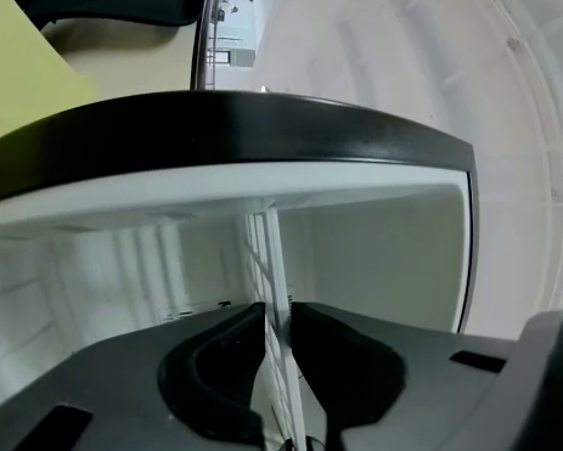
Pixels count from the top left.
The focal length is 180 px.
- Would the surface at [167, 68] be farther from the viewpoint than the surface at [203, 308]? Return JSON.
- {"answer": true}
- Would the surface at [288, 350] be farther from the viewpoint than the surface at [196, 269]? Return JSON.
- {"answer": false}
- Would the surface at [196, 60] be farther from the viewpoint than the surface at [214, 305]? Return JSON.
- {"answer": true}
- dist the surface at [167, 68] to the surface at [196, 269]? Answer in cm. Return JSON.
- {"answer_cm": 43.2}
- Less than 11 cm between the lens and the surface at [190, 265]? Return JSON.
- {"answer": false}
